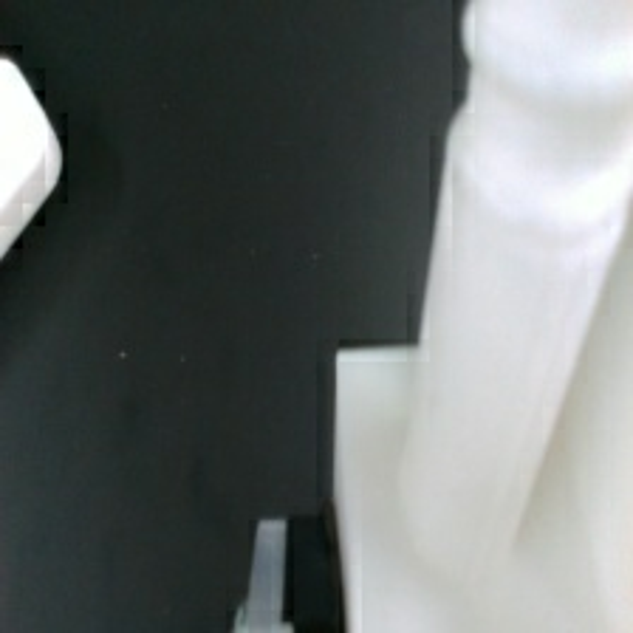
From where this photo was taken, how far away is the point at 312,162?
Maybe 8.0 inches.
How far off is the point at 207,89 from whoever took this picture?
That's 8.2 inches.
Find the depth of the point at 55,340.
Approximately 7.1 inches.
